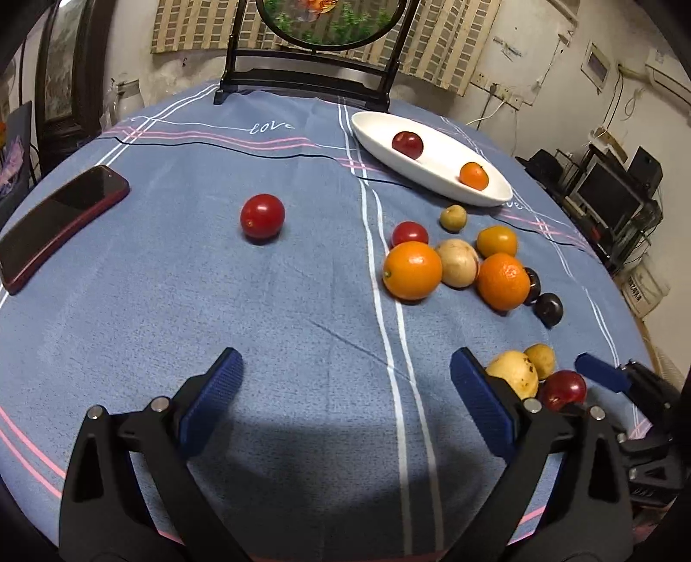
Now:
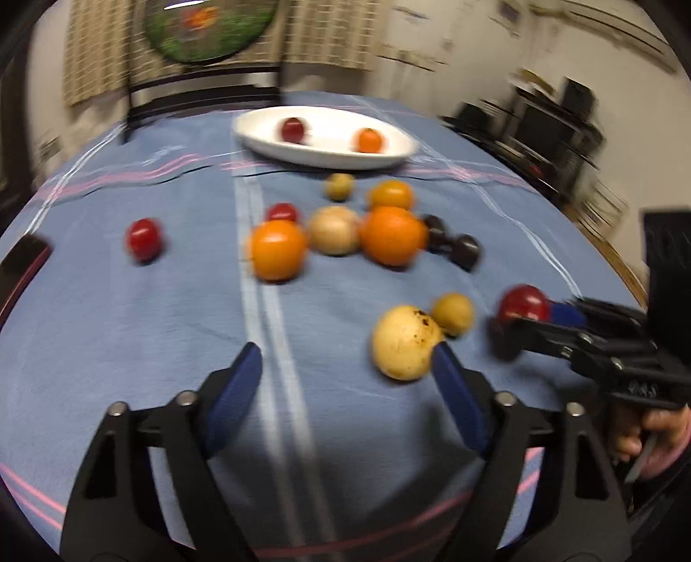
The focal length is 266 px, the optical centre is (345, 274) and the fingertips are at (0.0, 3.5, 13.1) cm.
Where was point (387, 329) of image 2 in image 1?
[500, 369]
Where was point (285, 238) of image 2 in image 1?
[427, 263]
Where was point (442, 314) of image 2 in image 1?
[537, 363]
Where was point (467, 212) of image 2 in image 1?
[547, 269]
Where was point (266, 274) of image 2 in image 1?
[401, 292]
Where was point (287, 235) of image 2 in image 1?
[429, 260]
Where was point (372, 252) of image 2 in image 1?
[482, 292]
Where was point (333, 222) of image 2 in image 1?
[462, 257]
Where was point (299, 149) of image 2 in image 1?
[417, 167]
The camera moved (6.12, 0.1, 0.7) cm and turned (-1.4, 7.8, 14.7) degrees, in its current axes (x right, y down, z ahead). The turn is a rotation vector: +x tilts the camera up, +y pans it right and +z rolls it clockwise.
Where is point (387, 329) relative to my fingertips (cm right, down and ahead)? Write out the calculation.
In image 1: (500, 369)
Lens distortion: too large to triangulate
Depth ≈ 12.2 cm
Right of the camera = (x - centre x) × depth / focal length = (387 - 345) × 12.2 / 266 = 1.9 cm
Down from the camera = (y - centre y) × depth / focal length = (329 - 274) × 12.2 / 266 = 2.5 cm
From the fingertips = (right, down, depth) - fingertips = (1.9, 2.5, 12.2) - (0.0, 3.5, 13.1) = (1.9, -1.0, -0.9) cm
Is that point where the fingertips would close? maybe
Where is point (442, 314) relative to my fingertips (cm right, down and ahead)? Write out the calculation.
In image 1: (537, 363)
Lens distortion: too large to triangulate
Depth ≈ 15.2 cm
Right of the camera ≈ 5.9 cm
Down from the camera ≈ 2.5 cm
From the fingertips = (right, down, depth) - fingertips = (5.9, 2.5, 15.2) - (0.0, 3.5, 13.1) = (5.9, -1.0, 2.1) cm
Is that point where the fingertips would close? no
